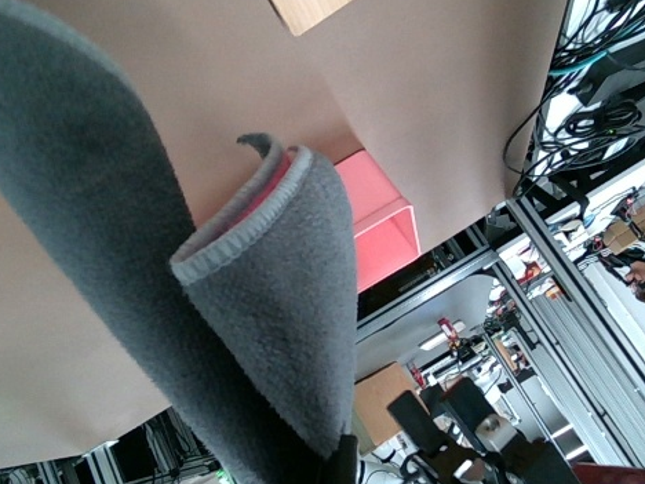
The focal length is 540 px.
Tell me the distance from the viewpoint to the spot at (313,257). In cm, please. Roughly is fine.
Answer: In camera coordinates, the spot at (313,257) has a depth of 14 centimetres.
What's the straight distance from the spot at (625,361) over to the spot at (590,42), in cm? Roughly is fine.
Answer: A straight line from the spot at (625,361) to the spot at (590,42) would be 75 centimetres long.
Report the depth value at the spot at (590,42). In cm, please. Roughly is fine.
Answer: The estimated depth of the spot at (590,42) from the camera is 75 centimetres.
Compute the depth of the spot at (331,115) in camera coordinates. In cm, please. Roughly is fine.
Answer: The spot at (331,115) sits 60 centimetres from the camera.
